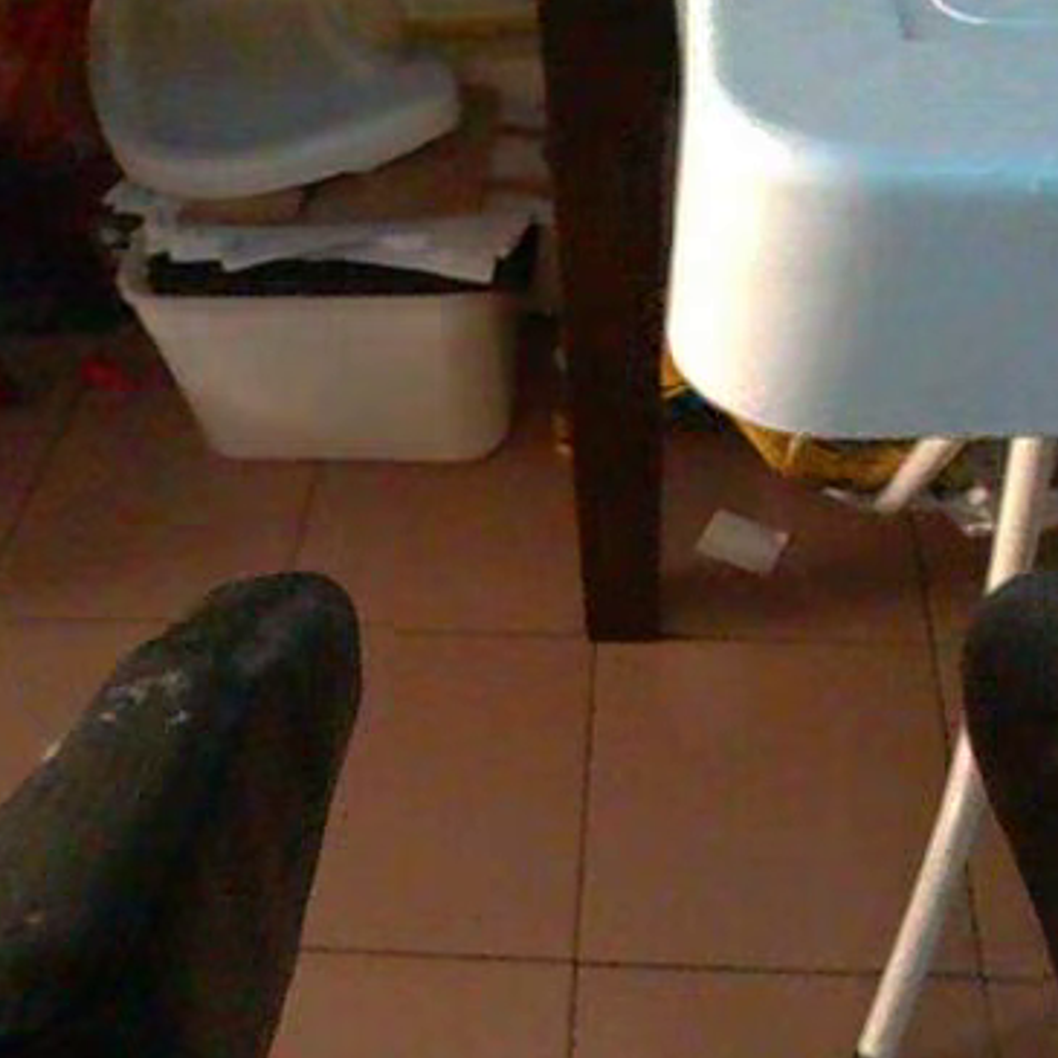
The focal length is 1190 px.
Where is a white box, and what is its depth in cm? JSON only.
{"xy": [285, 375], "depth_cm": 99.9}
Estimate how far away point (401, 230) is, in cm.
88.7
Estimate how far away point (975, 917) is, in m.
0.793
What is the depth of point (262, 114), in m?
0.934
